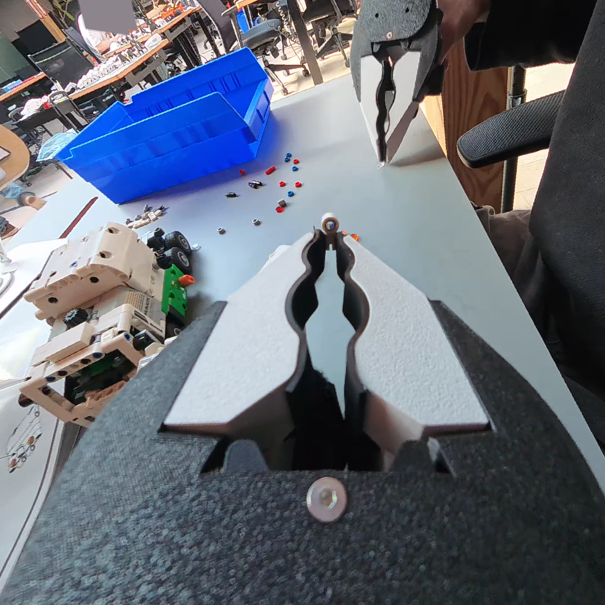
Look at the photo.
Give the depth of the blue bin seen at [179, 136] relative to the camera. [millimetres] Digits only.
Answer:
454
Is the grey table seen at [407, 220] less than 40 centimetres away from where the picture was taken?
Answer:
yes
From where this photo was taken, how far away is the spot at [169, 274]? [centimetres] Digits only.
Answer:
30.8
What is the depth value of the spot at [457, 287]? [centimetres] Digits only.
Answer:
22.3
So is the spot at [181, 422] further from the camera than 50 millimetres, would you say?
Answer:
yes
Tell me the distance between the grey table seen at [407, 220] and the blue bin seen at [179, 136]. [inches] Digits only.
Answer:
13.9
